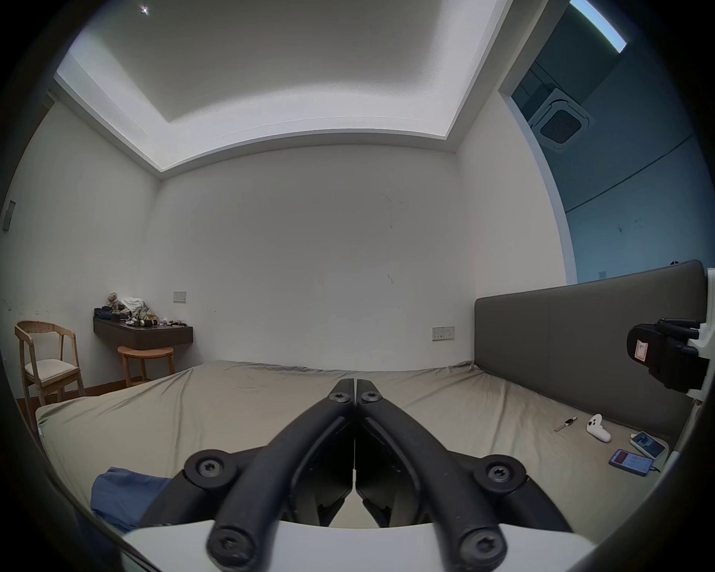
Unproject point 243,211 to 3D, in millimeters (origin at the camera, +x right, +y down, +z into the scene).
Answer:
(-947, -630, 1529)

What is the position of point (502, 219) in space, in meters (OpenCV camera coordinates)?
(0.924, -0.436, 1.112)

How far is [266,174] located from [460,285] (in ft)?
6.059

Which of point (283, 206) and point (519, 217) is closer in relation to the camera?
point (519, 217)

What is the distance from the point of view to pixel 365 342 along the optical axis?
1428 millimetres

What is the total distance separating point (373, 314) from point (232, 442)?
114.1 cm

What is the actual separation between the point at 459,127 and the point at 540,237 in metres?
1.186

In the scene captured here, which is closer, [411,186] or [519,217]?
[519,217]

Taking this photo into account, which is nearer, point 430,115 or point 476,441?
point 476,441

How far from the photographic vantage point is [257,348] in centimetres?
141.3

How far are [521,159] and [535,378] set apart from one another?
3.828 ft

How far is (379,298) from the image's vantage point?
1463mm

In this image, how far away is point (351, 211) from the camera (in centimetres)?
153.3

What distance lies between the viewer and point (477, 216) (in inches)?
55.14

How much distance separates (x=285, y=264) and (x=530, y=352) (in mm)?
1619

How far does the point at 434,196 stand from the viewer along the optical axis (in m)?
1.559

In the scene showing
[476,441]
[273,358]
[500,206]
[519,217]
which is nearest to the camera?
[476,441]

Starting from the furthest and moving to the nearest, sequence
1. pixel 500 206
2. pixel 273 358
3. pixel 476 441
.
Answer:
pixel 273 358 > pixel 500 206 > pixel 476 441

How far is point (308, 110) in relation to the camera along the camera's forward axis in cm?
144.3

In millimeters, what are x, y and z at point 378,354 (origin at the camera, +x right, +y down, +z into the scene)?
(143, 469, 1419)

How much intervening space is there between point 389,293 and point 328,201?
0.834 meters

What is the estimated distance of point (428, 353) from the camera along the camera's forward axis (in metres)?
1.421

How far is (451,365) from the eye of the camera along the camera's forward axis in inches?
55.48
